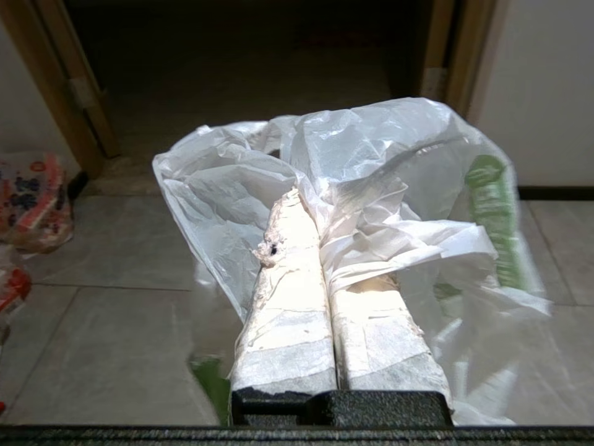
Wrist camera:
Input: What is the depth separation between point column 41, row 410 and point column 60, row 231, the farther of the two?
(A) 31.5 centimetres
(B) 15.4 centimetres
(C) 64.5 centimetres
Output: A
Input: Determine the distance from point column 60, row 231 to point column 41, row 410.
(A) 13.8 centimetres
(B) 50.3 centimetres
(C) 32.6 centimetres
(D) 21.2 centimetres
Output: B
Input: Compared to point column 122, row 346, how much farther from the lens is point column 591, row 187?
(A) 35.7 centimetres
(B) 24.7 centimetres
(C) 51.5 centimetres
Output: B
Input: How far is point column 591, row 187 located from point column 165, row 31?
(A) 119.8 centimetres
(B) 231.2 centimetres
Output: B
Input: So how far away from us is point column 165, row 31 in this picture?
(A) 38.2 centimetres
(B) 130.0 centimetres
(C) 239.9 centimetres
(D) 70.4 centimetres
Output: C
Input: What's the length of the vector from point column 108, row 262 to point column 559, row 339?
(A) 111.2 centimetres
(B) 449.0 centimetres
(C) 223.5 centimetres
Output: A
